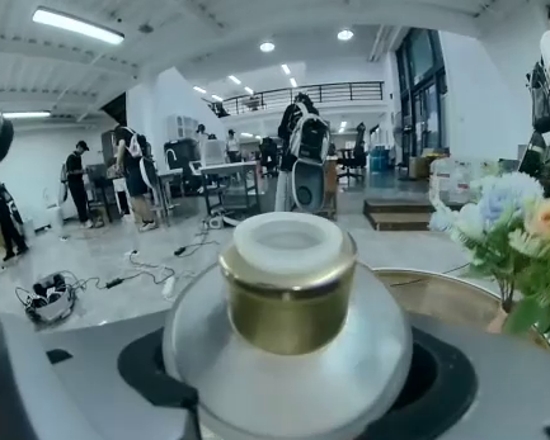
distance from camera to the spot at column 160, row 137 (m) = 3.20
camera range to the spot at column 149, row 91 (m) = 2.68
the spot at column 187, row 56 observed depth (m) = 2.39
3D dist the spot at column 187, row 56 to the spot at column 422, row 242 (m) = 4.16
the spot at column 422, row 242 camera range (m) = 1.46
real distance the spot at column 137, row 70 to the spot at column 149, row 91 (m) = 0.58
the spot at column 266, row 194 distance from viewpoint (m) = 2.80
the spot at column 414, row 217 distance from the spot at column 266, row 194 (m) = 1.98
